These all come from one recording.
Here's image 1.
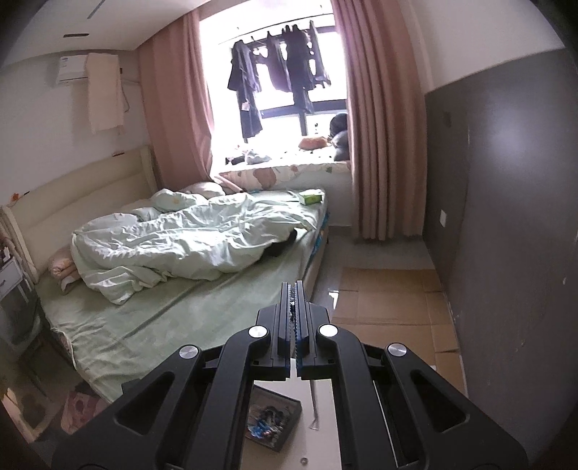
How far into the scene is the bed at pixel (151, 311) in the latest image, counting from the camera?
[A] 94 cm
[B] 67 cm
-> [B] 67 cm
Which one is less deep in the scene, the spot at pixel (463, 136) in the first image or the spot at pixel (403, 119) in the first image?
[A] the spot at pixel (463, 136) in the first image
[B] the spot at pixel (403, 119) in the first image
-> [A] the spot at pixel (463, 136) in the first image
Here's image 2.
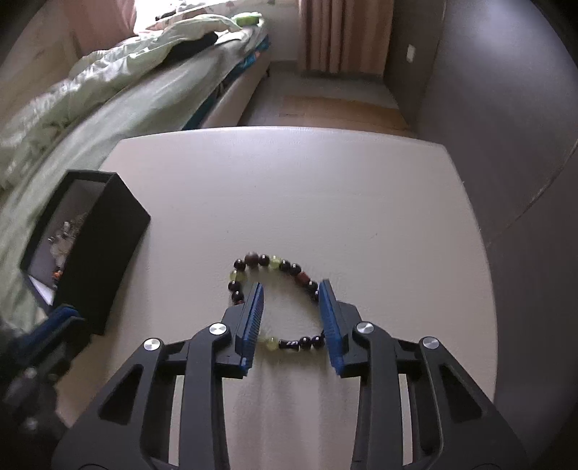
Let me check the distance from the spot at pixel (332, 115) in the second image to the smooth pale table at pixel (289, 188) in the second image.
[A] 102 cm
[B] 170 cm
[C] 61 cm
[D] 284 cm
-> [A] 102 cm
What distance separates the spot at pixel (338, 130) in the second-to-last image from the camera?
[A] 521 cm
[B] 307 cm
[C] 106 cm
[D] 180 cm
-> [D] 180 cm
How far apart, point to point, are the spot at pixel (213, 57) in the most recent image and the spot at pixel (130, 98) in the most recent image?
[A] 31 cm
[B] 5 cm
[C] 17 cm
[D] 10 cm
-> [A] 31 cm
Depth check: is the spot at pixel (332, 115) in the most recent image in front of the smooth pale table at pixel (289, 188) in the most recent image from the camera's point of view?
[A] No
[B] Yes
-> [A] No
